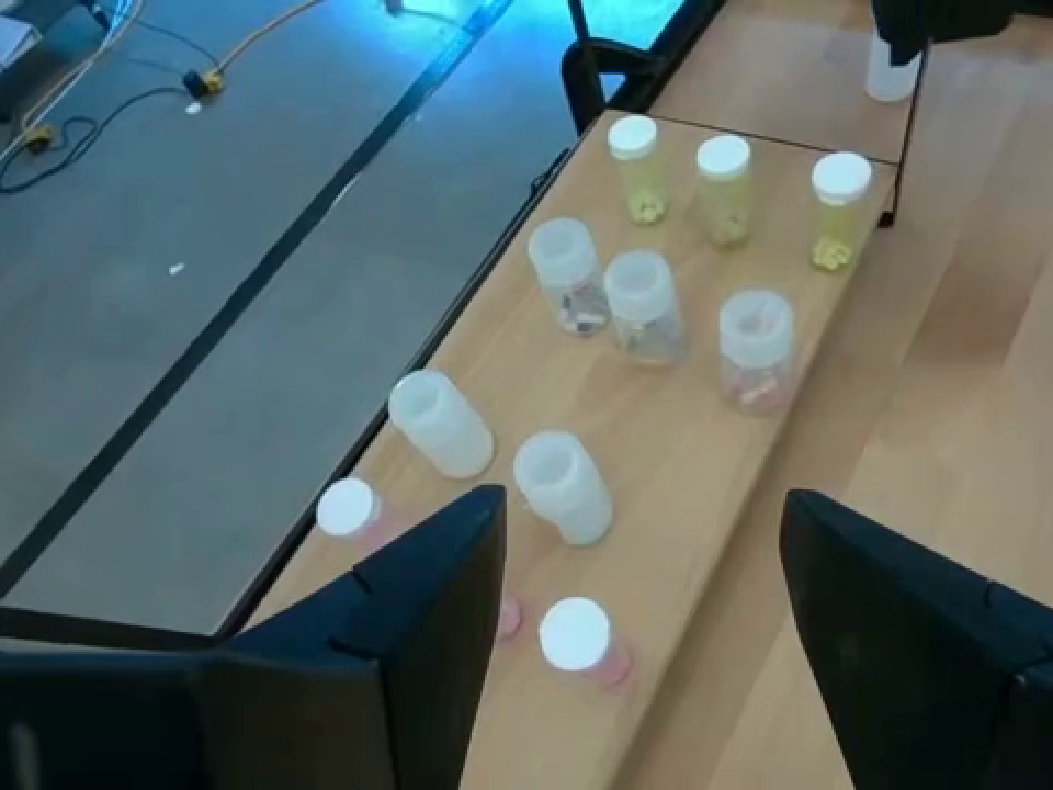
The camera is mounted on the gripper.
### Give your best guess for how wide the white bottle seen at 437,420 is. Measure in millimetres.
Looks like 32mm.

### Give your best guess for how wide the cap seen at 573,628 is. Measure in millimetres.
Looks like 26mm.

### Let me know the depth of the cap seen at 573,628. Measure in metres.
0.262m, roughly.

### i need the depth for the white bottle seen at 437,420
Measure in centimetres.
Roughly 32.9cm.

